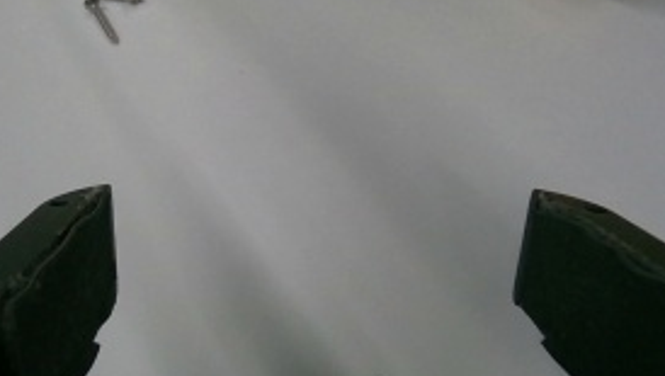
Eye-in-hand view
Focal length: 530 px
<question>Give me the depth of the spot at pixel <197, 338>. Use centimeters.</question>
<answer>The camera is 14.5 centimeters from the spot at pixel <197, 338>.</answer>
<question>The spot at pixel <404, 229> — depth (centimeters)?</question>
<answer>About 16.3 centimeters from the camera.</answer>
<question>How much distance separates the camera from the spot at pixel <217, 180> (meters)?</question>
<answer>Maybe 0.169 meters.</answer>
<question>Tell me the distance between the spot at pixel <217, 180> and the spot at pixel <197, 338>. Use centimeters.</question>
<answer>Looks like 5.1 centimeters.</answer>
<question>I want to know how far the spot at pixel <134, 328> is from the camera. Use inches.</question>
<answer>That's 5.7 inches.</answer>
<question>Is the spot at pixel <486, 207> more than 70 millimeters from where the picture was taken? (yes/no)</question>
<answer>yes</answer>
